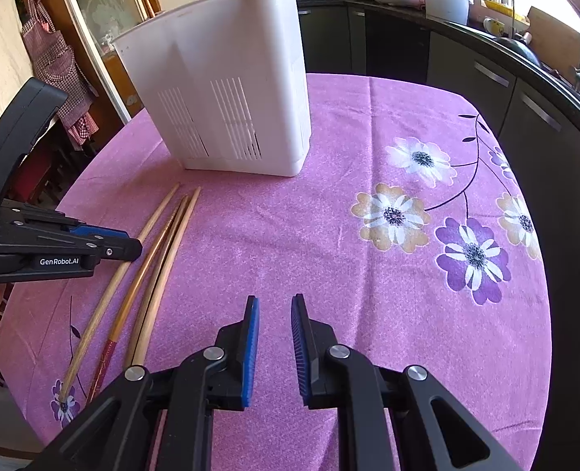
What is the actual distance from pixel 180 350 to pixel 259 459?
86 millimetres

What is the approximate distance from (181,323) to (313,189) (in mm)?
144

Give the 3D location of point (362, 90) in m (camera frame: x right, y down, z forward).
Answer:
(0.106, -0.205, 0.310)

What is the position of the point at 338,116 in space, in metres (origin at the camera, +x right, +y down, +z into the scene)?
(0.058, -0.138, 0.271)

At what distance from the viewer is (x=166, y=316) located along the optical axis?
0.157m

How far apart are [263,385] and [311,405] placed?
74 mm

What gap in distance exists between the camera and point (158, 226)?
207 mm

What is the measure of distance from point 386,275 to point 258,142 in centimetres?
13.6

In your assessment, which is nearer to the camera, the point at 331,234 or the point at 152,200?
the point at 331,234

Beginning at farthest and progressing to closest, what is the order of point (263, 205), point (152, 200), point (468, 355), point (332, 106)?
1. point (332, 106)
2. point (152, 200)
3. point (263, 205)
4. point (468, 355)

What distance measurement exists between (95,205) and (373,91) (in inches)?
15.70

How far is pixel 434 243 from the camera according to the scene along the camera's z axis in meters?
0.166

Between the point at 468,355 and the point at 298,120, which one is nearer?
the point at 468,355

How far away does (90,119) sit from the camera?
0.930 m

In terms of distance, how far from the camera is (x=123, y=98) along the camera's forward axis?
966 mm

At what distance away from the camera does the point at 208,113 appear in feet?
0.574

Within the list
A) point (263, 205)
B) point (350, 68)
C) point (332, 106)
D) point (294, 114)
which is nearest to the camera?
point (294, 114)

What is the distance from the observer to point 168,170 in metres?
0.253

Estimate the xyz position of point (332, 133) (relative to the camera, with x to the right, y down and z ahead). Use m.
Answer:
(0.046, -0.107, 0.251)

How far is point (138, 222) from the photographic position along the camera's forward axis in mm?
214

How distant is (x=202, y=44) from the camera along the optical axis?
12.2 cm

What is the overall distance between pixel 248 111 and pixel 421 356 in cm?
19.7

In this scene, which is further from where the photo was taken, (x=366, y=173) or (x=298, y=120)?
(x=366, y=173)
